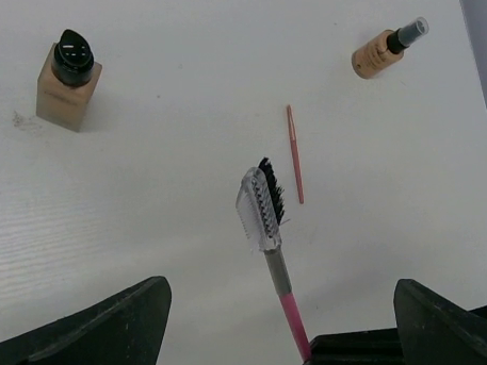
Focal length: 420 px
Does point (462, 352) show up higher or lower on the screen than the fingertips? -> Lower.
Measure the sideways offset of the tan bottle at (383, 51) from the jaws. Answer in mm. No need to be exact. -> Right by 99 millimeters.
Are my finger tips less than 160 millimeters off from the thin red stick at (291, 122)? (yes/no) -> No.
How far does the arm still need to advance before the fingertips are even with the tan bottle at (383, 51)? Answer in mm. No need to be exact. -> 372 millimeters.
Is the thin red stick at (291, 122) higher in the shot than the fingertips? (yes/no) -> Yes.
